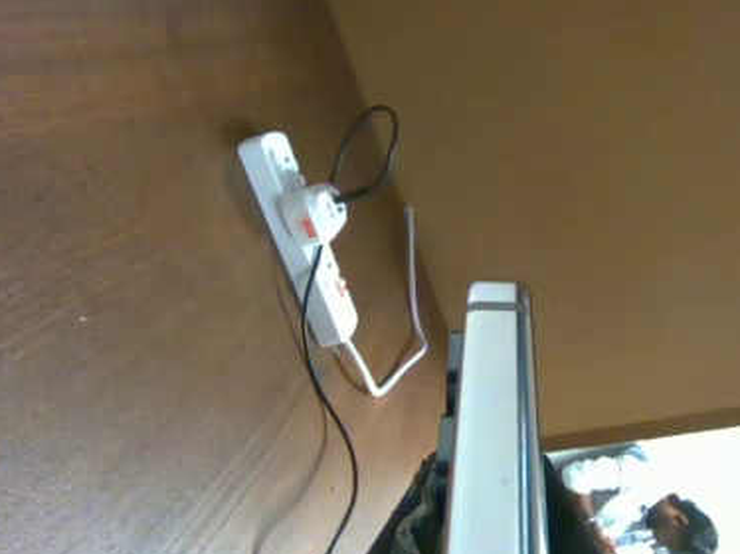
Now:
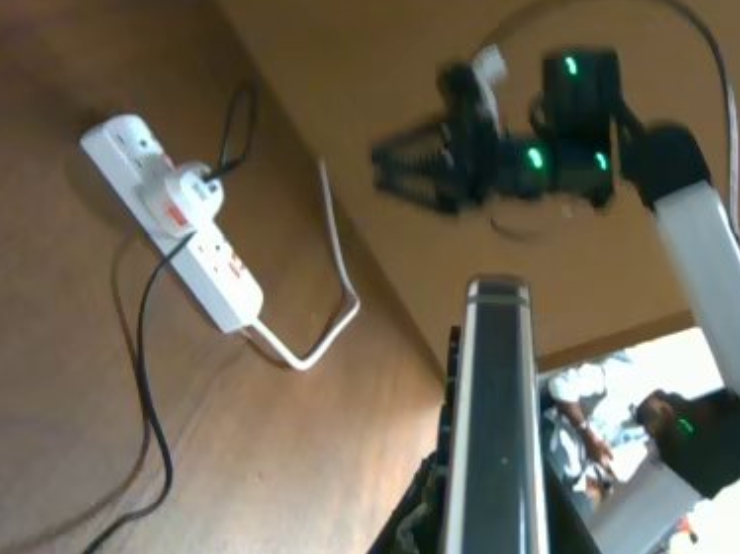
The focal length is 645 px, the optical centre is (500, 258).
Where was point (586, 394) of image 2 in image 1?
[599, 489]
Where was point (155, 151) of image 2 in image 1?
[293, 168]
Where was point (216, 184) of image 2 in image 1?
[342, 207]
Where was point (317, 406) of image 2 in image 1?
[382, 435]
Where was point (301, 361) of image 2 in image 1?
[377, 387]
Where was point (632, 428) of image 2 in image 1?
[640, 530]
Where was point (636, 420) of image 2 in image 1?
[646, 523]
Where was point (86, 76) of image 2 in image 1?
[247, 93]
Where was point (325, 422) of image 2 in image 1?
[387, 452]
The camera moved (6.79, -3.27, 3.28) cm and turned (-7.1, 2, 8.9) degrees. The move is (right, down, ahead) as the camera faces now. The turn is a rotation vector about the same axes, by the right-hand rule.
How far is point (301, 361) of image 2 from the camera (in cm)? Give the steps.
Match in image 1: (377, 387)
Lens distortion: small
Corrected for the turn = (377, 387) rotated by (7.1, -2, -8.9) degrees = (371, 325)
Parallax in x = 371 - 301 = 70 px
Pixels from centre = 371 - 500 = -129 px
Depth = (focal length · move right - pixels from centre · move ahead) / parallax = (645 · 6.79 - (-129) · 3.28) / 70 = (4379.55 - (-423.12)) / 70 = 4802.67 / 70 = 68.6 cm
